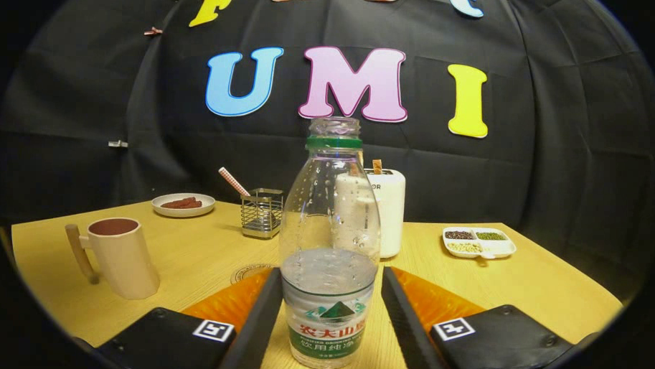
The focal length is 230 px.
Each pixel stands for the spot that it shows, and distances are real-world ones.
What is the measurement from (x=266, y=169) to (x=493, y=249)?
699 millimetres

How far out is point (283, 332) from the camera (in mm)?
192

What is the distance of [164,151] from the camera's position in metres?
0.861

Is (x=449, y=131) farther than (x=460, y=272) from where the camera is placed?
Yes

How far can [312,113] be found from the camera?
71.7 centimetres

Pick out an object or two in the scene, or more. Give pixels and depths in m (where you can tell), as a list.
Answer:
- small plate (183, 204): 0.616 m
- striped straw (233, 181): 0.443 m
- clear plastic bottle (329, 244)
- round coaster (250, 272)
- cream cup (120, 257)
- wooden table (551, 294)

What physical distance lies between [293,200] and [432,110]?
2.281ft

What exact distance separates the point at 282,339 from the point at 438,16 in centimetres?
111.3

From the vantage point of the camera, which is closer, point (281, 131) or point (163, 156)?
point (281, 131)

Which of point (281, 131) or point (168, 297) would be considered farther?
point (281, 131)

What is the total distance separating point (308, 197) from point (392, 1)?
1.003 m

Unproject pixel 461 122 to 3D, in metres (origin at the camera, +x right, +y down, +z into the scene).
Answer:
(0.434, -0.227, 0.649)

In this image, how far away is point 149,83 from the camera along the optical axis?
0.815 metres

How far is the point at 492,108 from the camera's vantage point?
0.622m

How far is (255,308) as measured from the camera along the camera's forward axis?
0.095 metres

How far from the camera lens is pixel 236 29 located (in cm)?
72.6

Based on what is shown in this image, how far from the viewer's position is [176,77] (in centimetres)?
79.7

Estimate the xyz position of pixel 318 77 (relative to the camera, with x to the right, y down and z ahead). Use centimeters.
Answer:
(-3.1, -39.9, 69.8)
